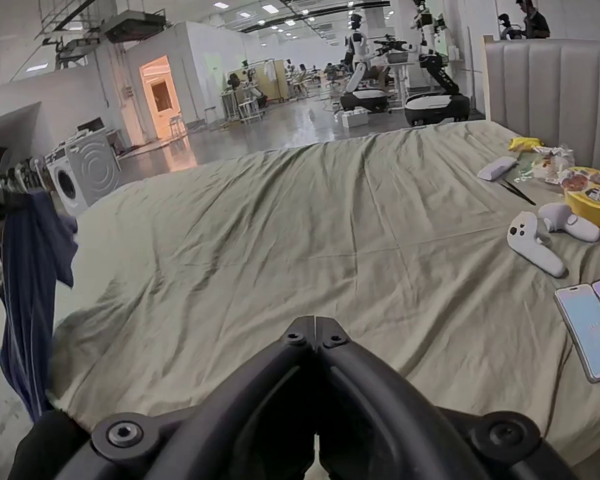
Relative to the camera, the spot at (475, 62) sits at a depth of 234 centimetres.
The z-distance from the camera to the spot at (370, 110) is 359 centimetres.
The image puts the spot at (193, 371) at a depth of 34 centimetres.
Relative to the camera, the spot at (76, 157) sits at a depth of 203 centimetres.
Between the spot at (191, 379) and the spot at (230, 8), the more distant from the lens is the spot at (230, 8).
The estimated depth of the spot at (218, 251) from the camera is 57 centimetres.
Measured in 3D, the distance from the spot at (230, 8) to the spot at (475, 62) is 674 centimetres.
